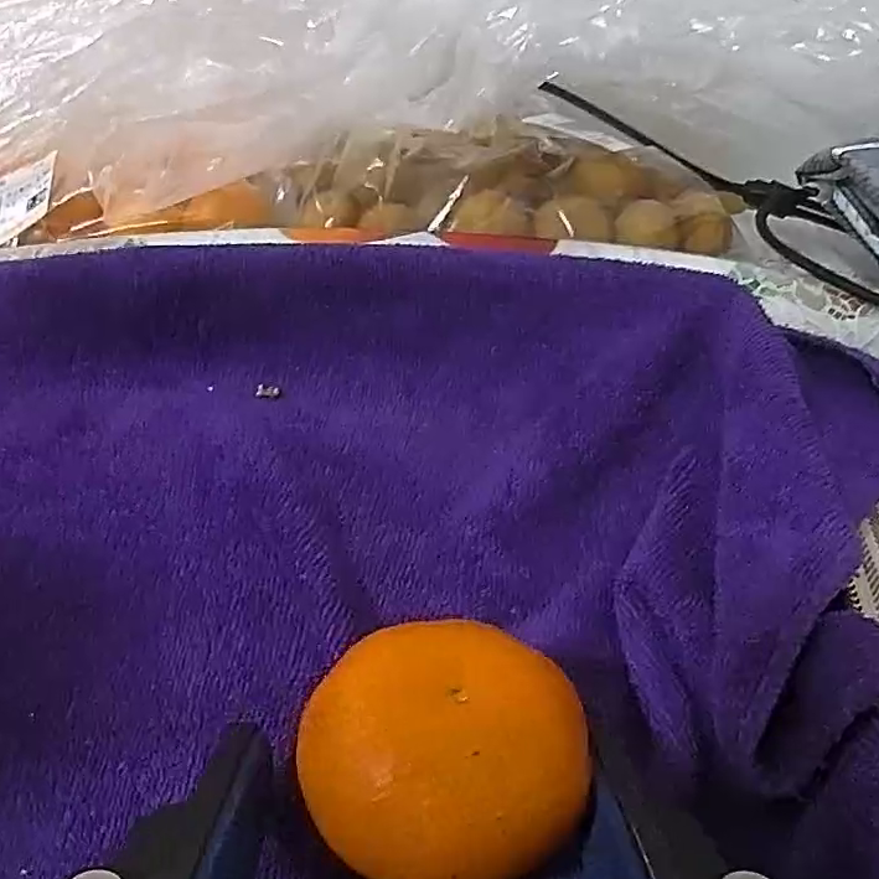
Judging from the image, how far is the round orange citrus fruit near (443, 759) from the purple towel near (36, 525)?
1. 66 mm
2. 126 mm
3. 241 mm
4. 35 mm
2. 126 mm
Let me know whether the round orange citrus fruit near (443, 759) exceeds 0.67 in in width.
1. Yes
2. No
1. Yes
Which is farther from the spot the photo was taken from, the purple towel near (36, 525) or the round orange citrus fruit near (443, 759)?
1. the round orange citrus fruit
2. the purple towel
2. the purple towel
